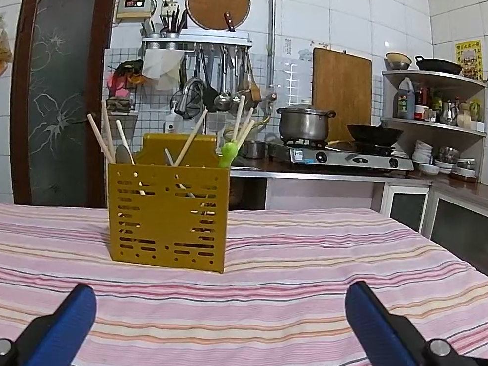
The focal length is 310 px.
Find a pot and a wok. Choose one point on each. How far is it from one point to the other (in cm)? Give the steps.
Pot: at (304, 122), depth ≈ 132.9 cm
Wok: at (373, 134), depth ≈ 139.3 cm
Difference across the image ≈ 39.9 cm
Depth difference = 139.3 − 132.9 = 6.4 cm
Straight-line distance = √(difference across the image² + depth difference²) = √(39.9² + 6.4²) = 40.4 cm
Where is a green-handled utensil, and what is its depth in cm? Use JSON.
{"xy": [228, 154], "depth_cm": 34.6}
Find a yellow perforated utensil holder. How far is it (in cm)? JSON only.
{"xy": [168, 218], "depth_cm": 36.8}
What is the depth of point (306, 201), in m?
1.27
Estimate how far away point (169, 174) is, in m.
0.36
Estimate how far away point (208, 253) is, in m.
0.37
